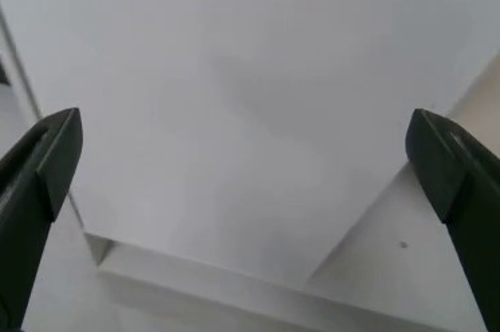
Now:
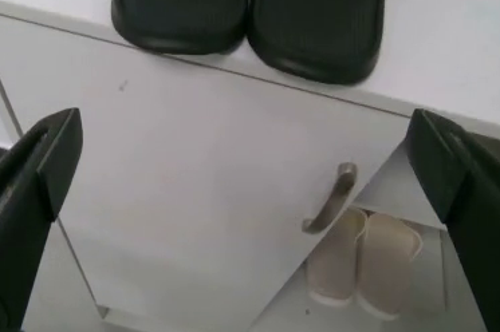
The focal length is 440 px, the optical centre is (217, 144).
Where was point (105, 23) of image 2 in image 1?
out of view
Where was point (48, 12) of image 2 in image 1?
out of view
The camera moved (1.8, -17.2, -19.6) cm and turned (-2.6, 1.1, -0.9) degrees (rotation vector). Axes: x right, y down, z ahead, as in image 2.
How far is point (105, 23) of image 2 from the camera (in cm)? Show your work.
Match in image 1: out of view, so can't triangulate
Depth by eye ≈ 22.9 cm
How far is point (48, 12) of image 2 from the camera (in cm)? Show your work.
Match in image 1: out of view, so can't triangulate
Depth by eye ≈ 23.1 cm
